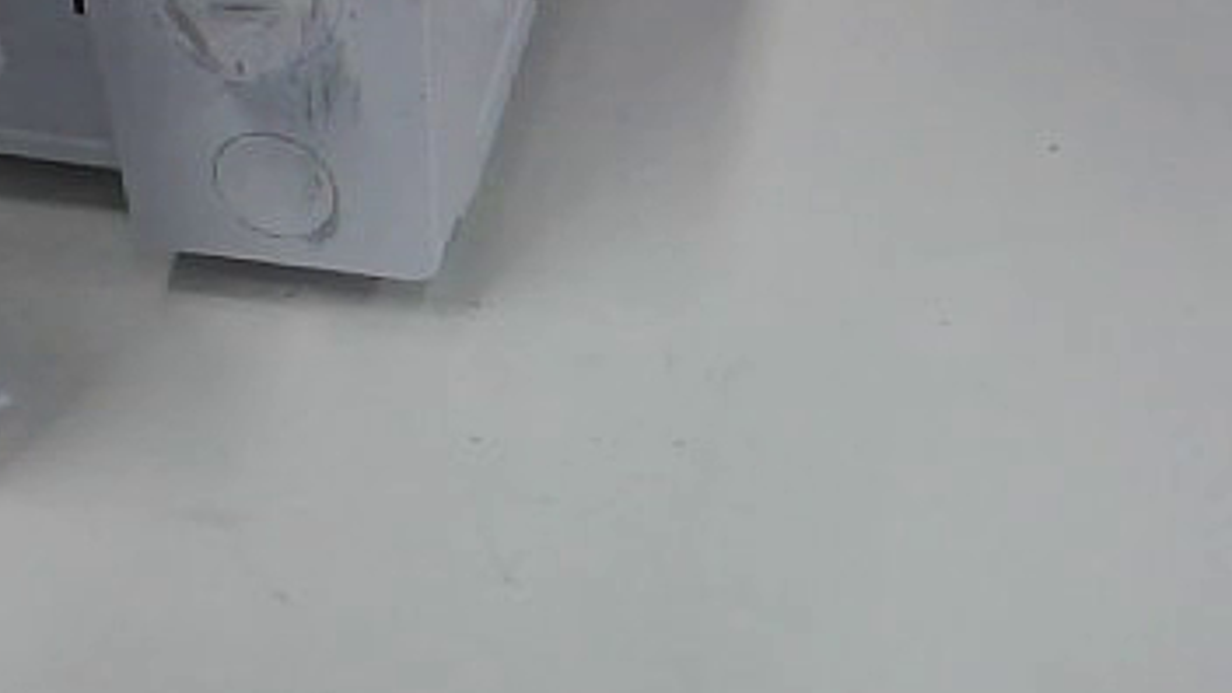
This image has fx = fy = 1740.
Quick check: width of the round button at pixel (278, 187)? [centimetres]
About 3.4 cm.
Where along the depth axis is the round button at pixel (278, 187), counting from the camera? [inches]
About 19.7 in.
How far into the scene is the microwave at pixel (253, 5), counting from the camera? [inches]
About 17.3 in.
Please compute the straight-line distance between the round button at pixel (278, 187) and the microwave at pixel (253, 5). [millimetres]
About 69 mm.
